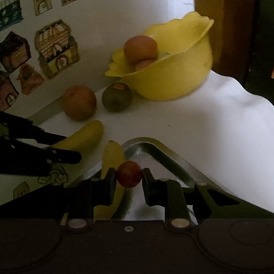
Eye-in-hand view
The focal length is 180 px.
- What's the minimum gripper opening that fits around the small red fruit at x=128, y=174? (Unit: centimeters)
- The small red fruit at x=128, y=174: about 2.2 centimeters.
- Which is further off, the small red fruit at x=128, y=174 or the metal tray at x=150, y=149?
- The metal tray.
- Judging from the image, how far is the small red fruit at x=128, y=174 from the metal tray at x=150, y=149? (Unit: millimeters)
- approx 124 millimeters
